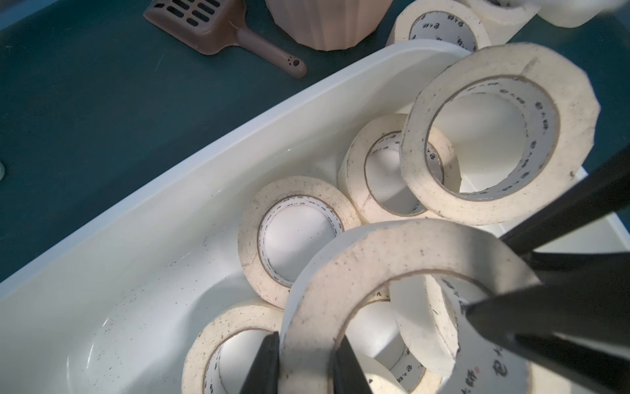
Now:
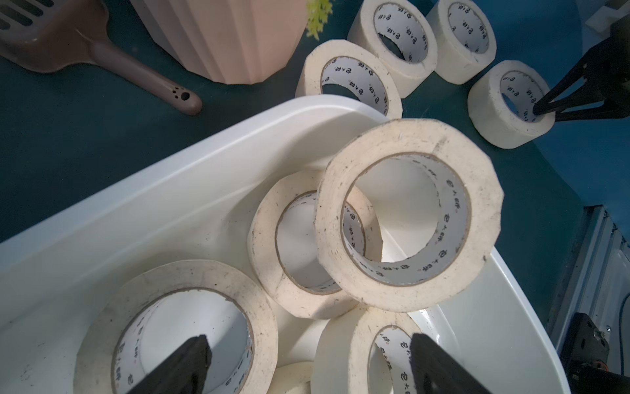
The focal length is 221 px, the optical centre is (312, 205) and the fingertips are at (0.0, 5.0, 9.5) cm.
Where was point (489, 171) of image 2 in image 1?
[584, 86]
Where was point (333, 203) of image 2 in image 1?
[420, 127]
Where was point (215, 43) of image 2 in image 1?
[325, 14]
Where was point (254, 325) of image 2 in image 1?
[345, 228]
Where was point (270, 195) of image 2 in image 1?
[362, 132]
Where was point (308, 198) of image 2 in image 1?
[391, 139]
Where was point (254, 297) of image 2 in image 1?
[347, 208]
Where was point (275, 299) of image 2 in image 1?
[362, 213]
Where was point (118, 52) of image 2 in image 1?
[253, 34]
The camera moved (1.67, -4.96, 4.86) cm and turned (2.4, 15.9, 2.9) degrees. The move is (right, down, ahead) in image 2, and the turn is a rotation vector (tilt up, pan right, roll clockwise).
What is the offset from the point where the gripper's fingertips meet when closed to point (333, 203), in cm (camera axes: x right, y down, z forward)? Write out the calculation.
Match in image 1: (420, 127)
Lens distortion: small, but non-square pixels can throw off triangulation
Depth ≈ 13.9 cm
Right of the camera = (x − centre x) × depth / focal length = (333 − 312) × 13.9 / 221 = 1.3 cm
Down from the camera = (y − centre y) × depth / focal length = (203 − 205) × 13.9 / 221 = -0.1 cm
Offset = (right, down, depth) − fingertips = (1.3, -0.1, 13.9) − (0.0, 5.0, 9.5) = (1.3, -5.1, 4.4) cm
Between the fingers? no
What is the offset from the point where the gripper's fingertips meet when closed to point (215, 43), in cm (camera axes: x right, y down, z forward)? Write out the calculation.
Match in image 1: (325, 14)
Lens distortion: small
Without the rotation = (325, 14) rotated by (-2.4, -15.9, -2.9) degrees = (254, 26)
Shift in x = 254 − 215 = 39 px
Pixels from centre = 254 − 312 = -58 px
Depth = (focal length × move right − pixels from centre × move ahead) / shift = (221 × 1.67 − (-58) × 4.86) / 39 = (369.07 − (-281.88)) / 39 = 650.95 / 39 = 16.7 cm
Right of the camera ≈ -7.4 cm
Down from the camera ≈ -11.6 cm
Offset = (right, down, depth) − fingertips = (-7.4, -11.6, 16.7) − (0.0, 5.0, 9.5) = (-7.4, -16.6, 7.2) cm
Between the fingers? no
